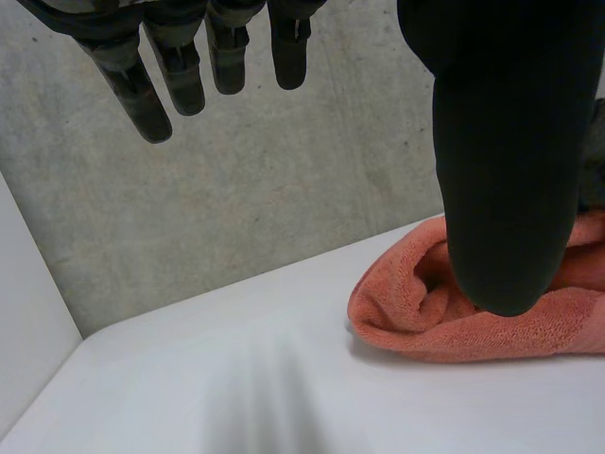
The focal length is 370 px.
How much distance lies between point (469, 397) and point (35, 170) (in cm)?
68.4

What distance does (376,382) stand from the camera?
0.333 meters

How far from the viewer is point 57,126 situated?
0.591m

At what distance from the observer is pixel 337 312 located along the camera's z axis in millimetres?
480

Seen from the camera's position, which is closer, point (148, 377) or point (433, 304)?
point (433, 304)

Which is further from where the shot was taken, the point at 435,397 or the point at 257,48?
the point at 257,48

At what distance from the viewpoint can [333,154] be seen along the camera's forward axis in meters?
0.679

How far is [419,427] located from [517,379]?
86 mm

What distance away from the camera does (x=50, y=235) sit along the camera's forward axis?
24.48 inches

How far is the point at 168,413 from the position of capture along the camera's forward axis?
373 mm

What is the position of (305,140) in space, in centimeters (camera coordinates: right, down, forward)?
(0.4, -16.1, 66.5)

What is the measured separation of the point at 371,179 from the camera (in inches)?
27.64

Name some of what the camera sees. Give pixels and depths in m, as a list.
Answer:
- towel [454, 323]: 0.316 m

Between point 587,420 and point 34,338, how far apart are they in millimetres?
640

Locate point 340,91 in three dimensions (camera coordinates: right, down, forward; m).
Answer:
(0.066, -0.247, 0.658)

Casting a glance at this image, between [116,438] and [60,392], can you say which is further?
[60,392]

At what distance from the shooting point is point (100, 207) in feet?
2.057

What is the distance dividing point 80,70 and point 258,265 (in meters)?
0.431
